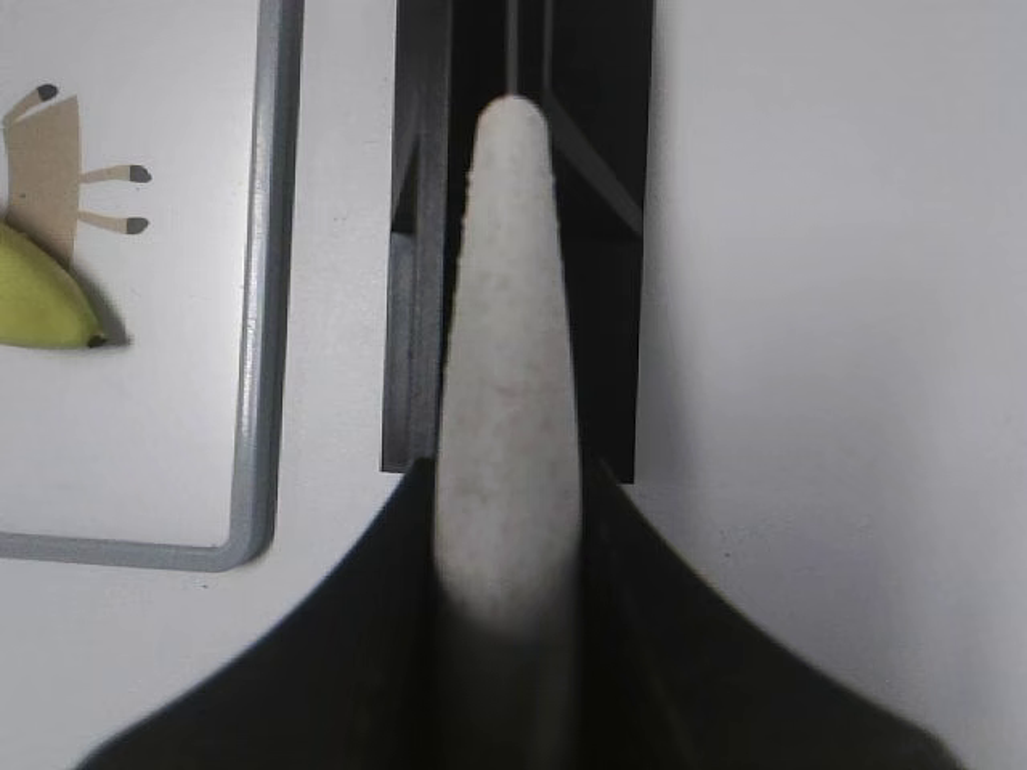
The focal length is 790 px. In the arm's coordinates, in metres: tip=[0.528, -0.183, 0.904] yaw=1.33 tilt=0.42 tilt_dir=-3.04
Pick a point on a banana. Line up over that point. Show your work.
Banana: at (44, 308)
Spot straight below the gripper: (508, 521)
Gap right in the image ≈ -0.144 m
Gap up in the image ≈ 0.036 m
Image right, in the arm's axes = (cos(yaw), sin(yaw)) = (cos(1.33), sin(1.33)) = (0.238, 0.971)
Image up, in the arm's axes = (-sin(yaw), cos(yaw)) = (-0.971, 0.238)
Move = gap right * image right + gap up * image up = -0.144 * (0.238, 0.971) + 0.036 * (-0.971, 0.238) = (-0.069, -0.131) m
New position = tip + move = (0.528, -0.183) + (-0.069, -0.131) = (0.459, -0.314) m
Length of the move = sqrt((-0.069)^2 + (-0.131)^2) = 0.148 m
Lined up to begin with (within 0.02 m)? 0.148 >= 0.02, so no
